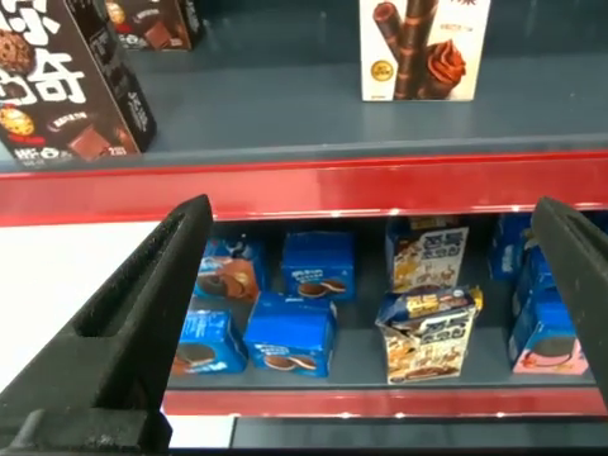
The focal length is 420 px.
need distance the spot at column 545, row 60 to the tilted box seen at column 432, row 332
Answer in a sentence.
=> That's roughly 12.3 in.
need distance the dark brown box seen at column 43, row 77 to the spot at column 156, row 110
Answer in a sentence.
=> That's roughly 3.7 in.
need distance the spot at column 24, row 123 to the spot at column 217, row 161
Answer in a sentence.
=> That's roughly 4.9 in.
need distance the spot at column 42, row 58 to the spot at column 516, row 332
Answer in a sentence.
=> That's roughly 23.2 in.
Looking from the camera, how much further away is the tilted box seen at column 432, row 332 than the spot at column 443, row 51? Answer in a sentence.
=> It's 8.0 in deeper.
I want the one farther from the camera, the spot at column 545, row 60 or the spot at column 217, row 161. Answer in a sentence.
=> The farther one is the spot at column 545, row 60.
